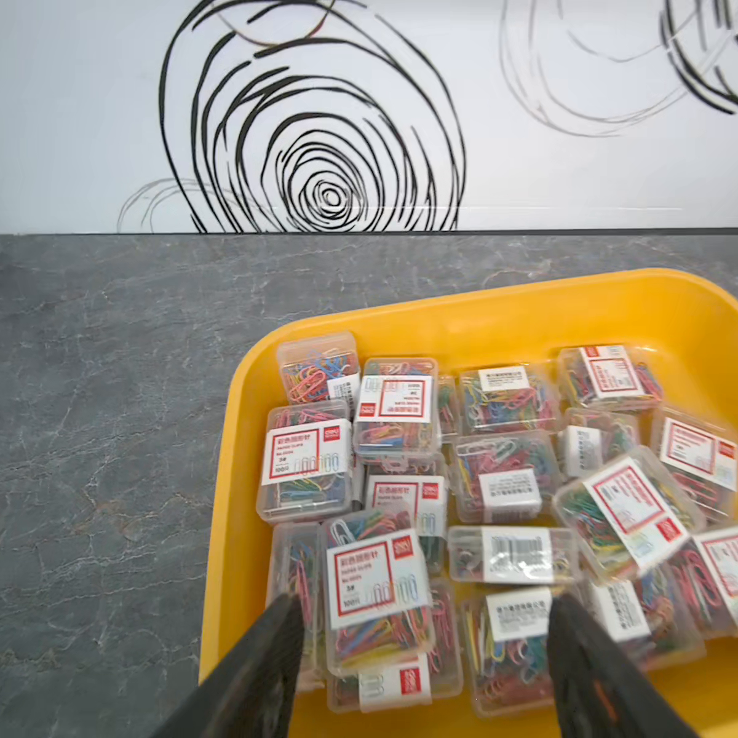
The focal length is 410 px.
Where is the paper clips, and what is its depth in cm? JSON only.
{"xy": [504, 473], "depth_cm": 26.5}
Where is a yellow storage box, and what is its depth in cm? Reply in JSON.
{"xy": [735, 331], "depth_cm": 29.1}
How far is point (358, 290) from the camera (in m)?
0.405
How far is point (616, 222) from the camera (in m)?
0.488
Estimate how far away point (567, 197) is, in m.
0.468
